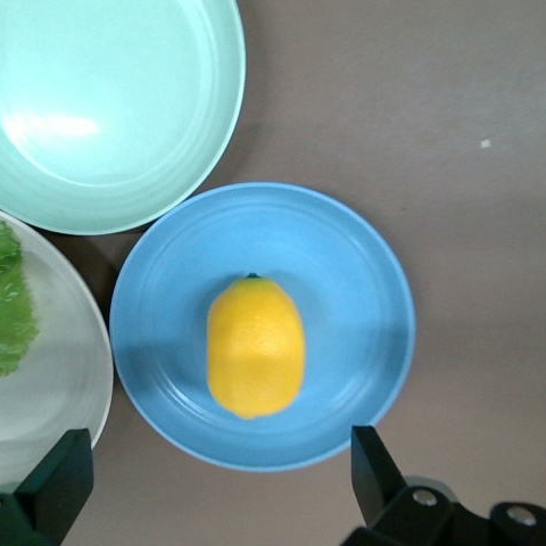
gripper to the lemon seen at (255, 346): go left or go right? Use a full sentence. Relative to the end effector, the lemon seen at (255, 346) falls on the right.
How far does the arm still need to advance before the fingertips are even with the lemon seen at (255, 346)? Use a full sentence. The along-axis distance from the fingertips to the lemon seen at (255, 346) works out to 3.6 in.
